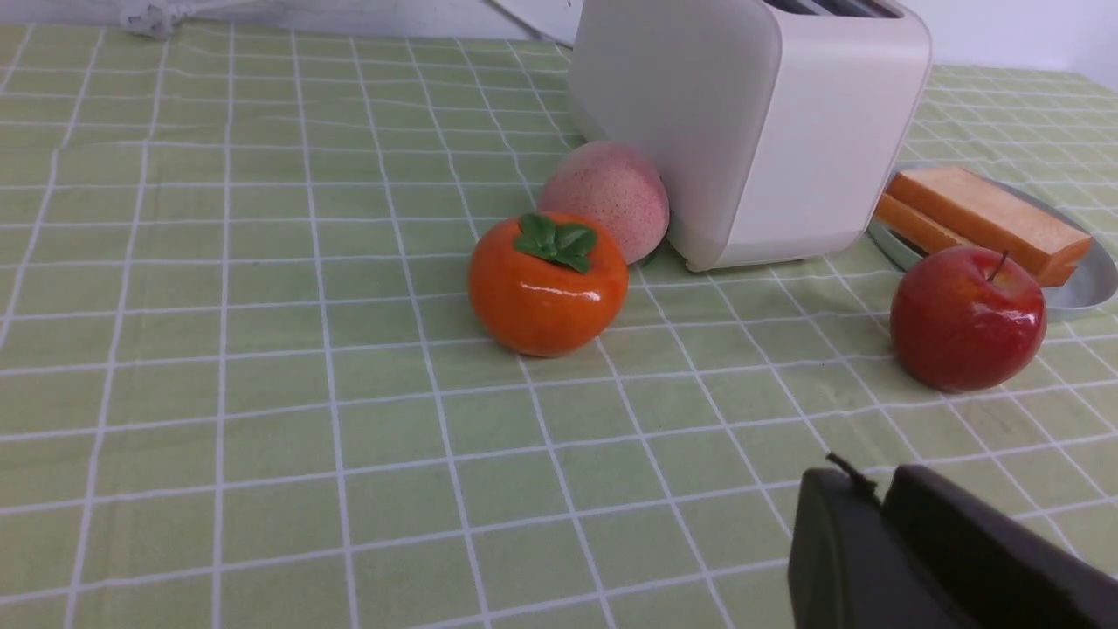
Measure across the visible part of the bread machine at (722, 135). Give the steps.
Real size: about 20.7 cm
Edges: (585, 135), (905, 135)
Size in pixels = 905 - 585 = 320 px
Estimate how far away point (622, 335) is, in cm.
42.0
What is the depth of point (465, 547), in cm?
30.5
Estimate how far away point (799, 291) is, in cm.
48.2
